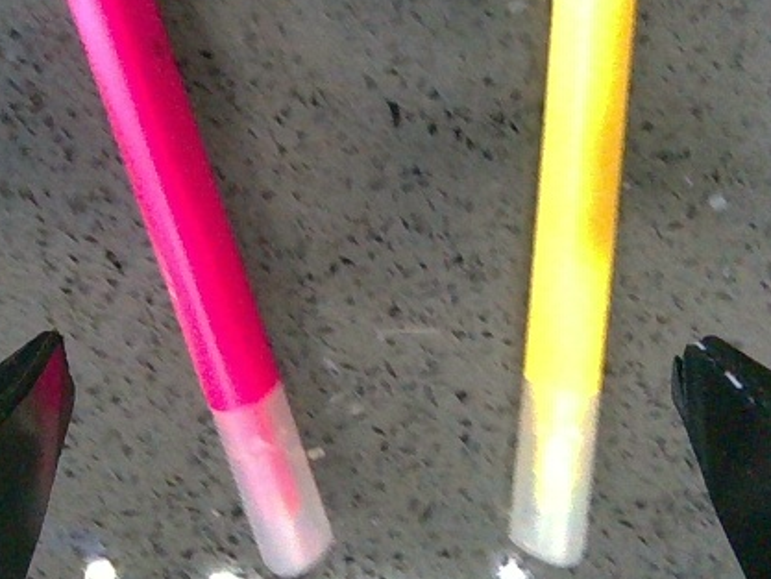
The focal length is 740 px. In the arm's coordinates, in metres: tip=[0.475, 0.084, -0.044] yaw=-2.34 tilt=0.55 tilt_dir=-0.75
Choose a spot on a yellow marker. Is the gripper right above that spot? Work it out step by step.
Yellow marker: at (579, 204)
Spot straight below the gripper: (339, 307)
Offset right in the picture ≈ 0.044 m
Offset up in the picture ≈ 0.023 m
Picture right, in the arm's axes = (cos(yaw), sin(yaw)) = (cos(-2.34), sin(-2.34)) = (-0.696, -0.718)
Picture up, in the arm's axes = (-sin(yaw), cos(yaw)) = (0.718, -0.696)
Move = offset right * picture right + offset up * picture up = 0.044 * (-0.696, -0.718) + 0.023 * (0.718, -0.696) = (-0.014, -0.048) m
New position = tip + move = (0.475, 0.084) + (-0.014, -0.048) = (0.461, 0.036) m
Length of the move = sqrt((-0.014)^2 + (-0.048)^2) = 0.050 m
Lined up (within 0.02 m)? 0.050 >= 0.02, so no
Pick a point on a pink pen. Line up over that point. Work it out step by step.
Pink pen: at (182, 276)
Spot straight below the gripper: (339, 307)
Offset right in the picture ≈ -0.031 m
Offset up in the picture ≈ 0.008 m
Picture right, in the arm's axes = (cos(yaw), sin(yaw)) = (cos(-2.34), sin(-2.34)) = (-0.696, -0.718)
Picture up, in the arm's axes = (-sin(yaw), cos(yaw)) = (0.718, -0.696)
Move = offset right * picture right + offset up * picture up = -0.031 * (-0.696, -0.718) + 0.008 * (0.718, -0.696) = (0.027, 0.017) m
New position = tip + move = (0.475, 0.084) + (0.027, 0.017) = (0.502, 0.101) m
Length of the move = sqrt(0.027^2 + 0.017^2) = 0.032 m
Lined up before the move (within 0.02 m)? 0.032 >= 0.02, so no
